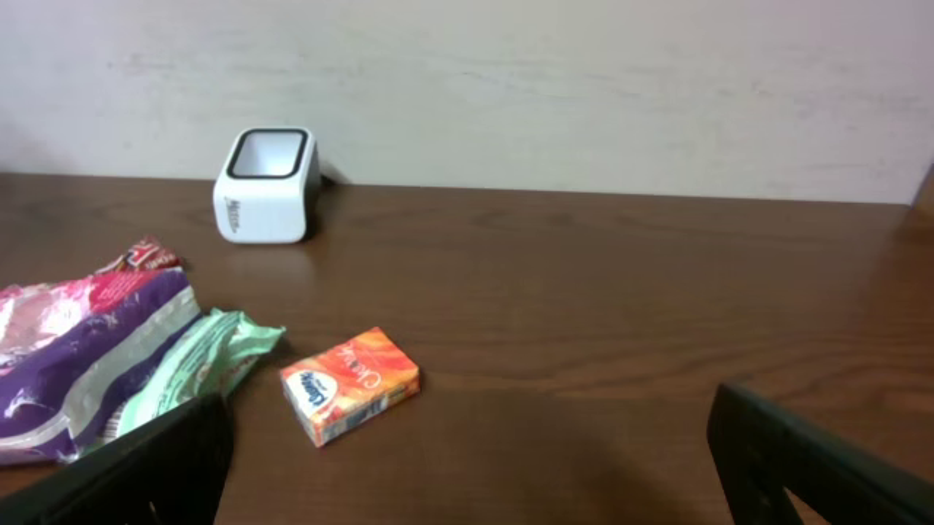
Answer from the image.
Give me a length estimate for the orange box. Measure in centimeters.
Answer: 7.3
